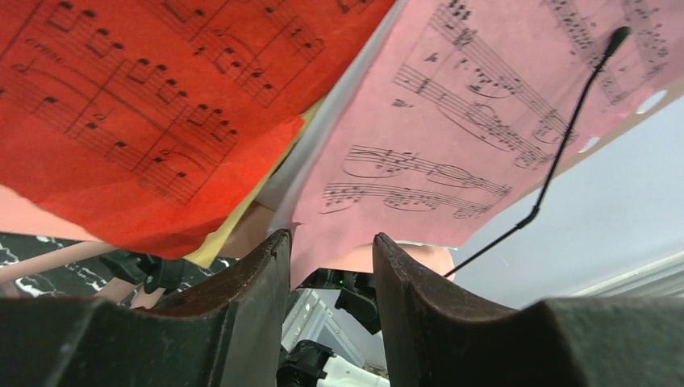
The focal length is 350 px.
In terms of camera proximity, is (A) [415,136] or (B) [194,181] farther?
(A) [415,136]

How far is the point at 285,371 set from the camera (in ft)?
1.749

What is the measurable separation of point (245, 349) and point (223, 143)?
68 mm

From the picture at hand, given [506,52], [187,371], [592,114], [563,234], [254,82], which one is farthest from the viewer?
[563,234]

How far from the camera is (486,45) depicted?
14.0cm

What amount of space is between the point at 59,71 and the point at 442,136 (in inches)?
5.86

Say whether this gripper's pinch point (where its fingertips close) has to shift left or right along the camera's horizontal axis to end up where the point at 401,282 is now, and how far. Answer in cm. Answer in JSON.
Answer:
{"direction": "right", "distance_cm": 1.9}

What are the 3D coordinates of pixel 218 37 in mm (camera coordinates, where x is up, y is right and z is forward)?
(46, -34, 99)

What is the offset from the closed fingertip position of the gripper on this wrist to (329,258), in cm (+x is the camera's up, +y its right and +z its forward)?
(-1.5, -0.1, 3.5)

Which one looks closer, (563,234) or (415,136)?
(415,136)

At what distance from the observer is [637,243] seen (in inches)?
24.72

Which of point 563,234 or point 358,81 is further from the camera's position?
point 563,234

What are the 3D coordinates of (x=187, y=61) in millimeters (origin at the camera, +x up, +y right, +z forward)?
(39, -43, 100)

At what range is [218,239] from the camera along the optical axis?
125 millimetres

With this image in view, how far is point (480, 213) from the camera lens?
270 mm

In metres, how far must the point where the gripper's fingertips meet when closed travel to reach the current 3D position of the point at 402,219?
0.081

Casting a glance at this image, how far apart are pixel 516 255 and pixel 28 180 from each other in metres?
0.757

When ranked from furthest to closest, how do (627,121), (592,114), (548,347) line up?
(627,121), (592,114), (548,347)

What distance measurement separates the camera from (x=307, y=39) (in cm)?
10.9

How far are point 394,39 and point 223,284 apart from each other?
9.4 centimetres

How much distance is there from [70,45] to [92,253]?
9.12 inches

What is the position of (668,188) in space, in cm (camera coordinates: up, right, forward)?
(1.5, 57.0, 59.0)

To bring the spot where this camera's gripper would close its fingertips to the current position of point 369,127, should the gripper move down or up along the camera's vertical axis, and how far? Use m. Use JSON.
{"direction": "up", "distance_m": 0.045}

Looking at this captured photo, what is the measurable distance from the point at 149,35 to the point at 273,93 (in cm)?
3.9

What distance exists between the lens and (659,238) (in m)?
0.616

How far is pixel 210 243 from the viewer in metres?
0.124

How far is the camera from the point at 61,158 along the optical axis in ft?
0.323
